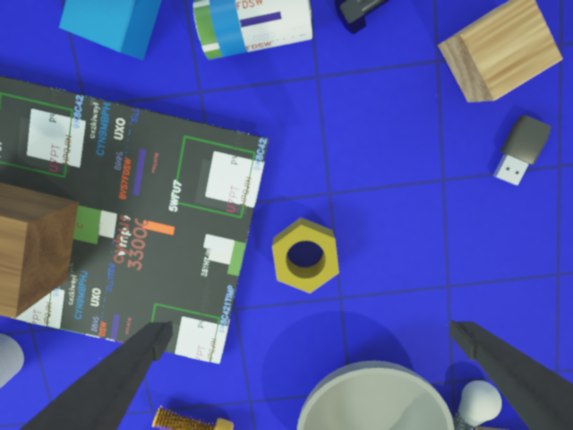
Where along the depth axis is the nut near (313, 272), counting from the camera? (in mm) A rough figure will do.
Approximately 233 millimeters

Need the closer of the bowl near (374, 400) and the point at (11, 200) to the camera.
The point at (11, 200)

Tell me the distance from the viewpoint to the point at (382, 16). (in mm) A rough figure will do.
Approximately 214 millimeters

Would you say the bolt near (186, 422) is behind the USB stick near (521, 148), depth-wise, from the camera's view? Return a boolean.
True

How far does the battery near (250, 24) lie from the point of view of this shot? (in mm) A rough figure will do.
Approximately 193 millimeters

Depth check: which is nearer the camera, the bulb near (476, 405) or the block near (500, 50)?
The block

